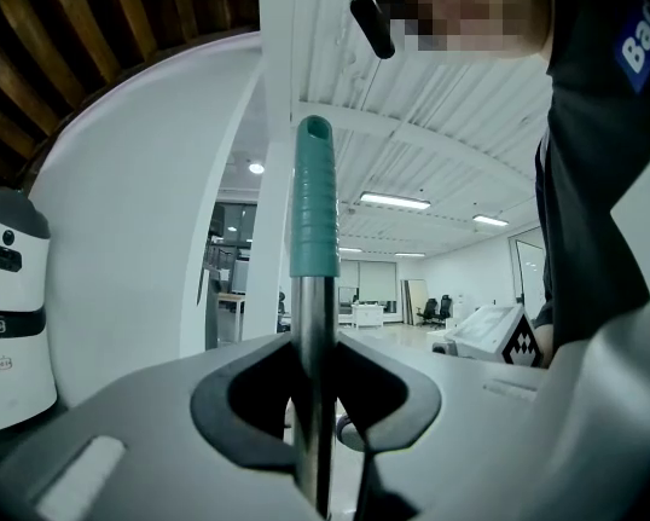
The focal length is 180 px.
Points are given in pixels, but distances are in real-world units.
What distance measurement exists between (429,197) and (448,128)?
159.8 cm

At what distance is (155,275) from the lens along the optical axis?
44.5cm

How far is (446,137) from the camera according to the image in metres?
1.589

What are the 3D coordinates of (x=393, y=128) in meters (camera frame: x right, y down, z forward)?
(0.684, -1.255, 1.451)

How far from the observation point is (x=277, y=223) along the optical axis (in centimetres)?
140.7

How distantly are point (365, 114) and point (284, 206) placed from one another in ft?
3.949

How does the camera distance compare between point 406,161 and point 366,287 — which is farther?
point 366,287

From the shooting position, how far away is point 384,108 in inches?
53.59

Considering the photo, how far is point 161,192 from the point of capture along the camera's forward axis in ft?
1.588

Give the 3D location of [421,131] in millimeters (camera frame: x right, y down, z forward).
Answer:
(1033, -1325, 1521)

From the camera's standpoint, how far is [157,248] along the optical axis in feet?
1.501

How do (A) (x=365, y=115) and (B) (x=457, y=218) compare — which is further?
(B) (x=457, y=218)

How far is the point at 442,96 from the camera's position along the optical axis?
3.668ft

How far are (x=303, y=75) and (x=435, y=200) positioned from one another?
298.4 cm

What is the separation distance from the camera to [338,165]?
226.8cm

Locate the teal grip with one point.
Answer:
(312,203)

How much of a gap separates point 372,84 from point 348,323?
19.929ft

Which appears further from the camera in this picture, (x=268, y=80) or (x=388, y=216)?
(x=388, y=216)
